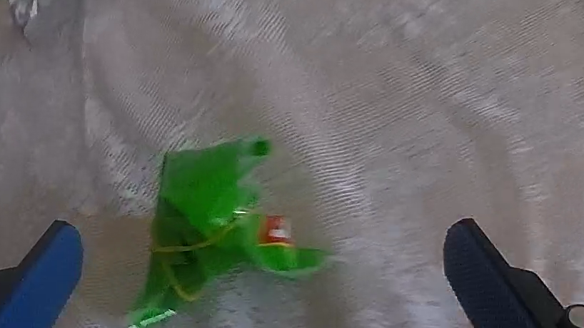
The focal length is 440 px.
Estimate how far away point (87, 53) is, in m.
0.259
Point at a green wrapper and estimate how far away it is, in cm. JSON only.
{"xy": [206, 210], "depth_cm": 14.0}
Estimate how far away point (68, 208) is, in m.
0.208
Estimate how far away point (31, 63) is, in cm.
27.1
